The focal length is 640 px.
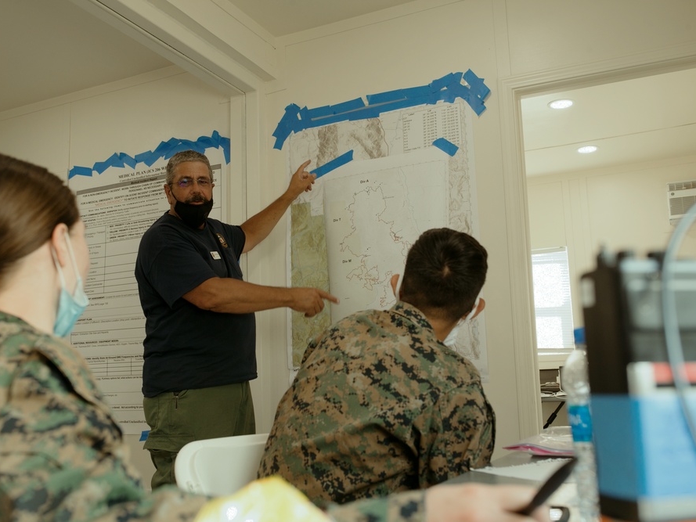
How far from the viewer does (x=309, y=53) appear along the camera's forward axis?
9.47 ft

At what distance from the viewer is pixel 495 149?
2468 millimetres

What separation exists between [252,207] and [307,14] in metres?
0.88

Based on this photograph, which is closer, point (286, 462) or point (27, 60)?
point (286, 462)

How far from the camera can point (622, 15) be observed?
2.34 metres

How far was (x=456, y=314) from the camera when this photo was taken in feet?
4.80

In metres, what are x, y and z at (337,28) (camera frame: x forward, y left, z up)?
(2.83, 0.05, 1.04)

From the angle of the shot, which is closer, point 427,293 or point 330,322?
point 427,293

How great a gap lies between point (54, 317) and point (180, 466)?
0.53 metres

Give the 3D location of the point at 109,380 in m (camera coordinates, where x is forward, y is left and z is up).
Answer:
(3.13, 1.18, -0.59)

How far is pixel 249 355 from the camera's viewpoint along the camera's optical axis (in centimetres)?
244

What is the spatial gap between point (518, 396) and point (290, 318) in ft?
3.31

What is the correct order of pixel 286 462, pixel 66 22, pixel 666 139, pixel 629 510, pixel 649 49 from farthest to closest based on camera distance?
pixel 666 139, pixel 66 22, pixel 649 49, pixel 286 462, pixel 629 510

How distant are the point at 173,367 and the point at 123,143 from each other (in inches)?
58.4

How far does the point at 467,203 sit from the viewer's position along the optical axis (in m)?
2.48

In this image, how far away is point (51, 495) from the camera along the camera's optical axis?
23.4 inches

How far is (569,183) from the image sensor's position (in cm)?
563

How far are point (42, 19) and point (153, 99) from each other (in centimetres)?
61

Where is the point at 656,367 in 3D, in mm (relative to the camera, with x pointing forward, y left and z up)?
(458, -222, -77)

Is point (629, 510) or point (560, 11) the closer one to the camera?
point (629, 510)

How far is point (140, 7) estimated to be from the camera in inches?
89.7

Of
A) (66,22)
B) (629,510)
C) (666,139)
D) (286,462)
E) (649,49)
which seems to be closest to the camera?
(629,510)

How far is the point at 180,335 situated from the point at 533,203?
4357mm
